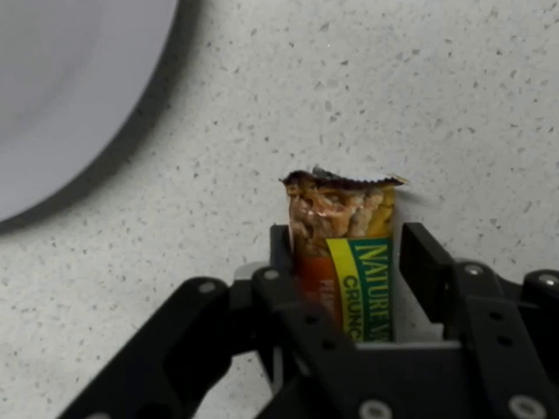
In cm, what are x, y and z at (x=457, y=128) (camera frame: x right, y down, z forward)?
(7.3, -3.3, 17.6)

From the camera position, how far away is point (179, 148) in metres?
0.185

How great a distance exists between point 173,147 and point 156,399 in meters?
0.125

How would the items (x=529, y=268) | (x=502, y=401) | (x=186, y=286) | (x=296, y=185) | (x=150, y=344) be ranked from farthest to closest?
(x=529, y=268)
(x=296, y=185)
(x=186, y=286)
(x=150, y=344)
(x=502, y=401)

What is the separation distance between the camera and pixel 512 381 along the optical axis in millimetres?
76

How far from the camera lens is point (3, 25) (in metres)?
0.178

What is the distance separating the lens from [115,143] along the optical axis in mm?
189

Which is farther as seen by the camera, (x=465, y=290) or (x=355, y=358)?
(x=465, y=290)

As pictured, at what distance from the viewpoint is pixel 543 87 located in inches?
6.70

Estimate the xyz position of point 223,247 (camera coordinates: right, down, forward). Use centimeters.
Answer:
(-2.5, 1.7, 19.3)

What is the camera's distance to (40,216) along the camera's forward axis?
19.7 cm

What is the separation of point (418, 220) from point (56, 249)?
16.7 centimetres

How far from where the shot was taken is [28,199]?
0.182 meters

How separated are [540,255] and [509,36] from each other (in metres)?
0.091

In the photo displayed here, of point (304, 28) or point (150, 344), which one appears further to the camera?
point (304, 28)

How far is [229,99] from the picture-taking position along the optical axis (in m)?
0.180

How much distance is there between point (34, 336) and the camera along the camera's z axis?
0.687ft

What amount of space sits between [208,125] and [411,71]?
0.087 metres

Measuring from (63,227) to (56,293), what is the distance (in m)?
0.034

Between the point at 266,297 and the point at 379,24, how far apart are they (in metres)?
0.121

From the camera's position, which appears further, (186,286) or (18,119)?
(18,119)

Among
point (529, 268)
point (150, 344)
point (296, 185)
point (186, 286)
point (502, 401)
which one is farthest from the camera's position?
point (529, 268)

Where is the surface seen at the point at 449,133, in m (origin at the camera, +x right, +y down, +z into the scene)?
(0.070, -0.031, 0.176)
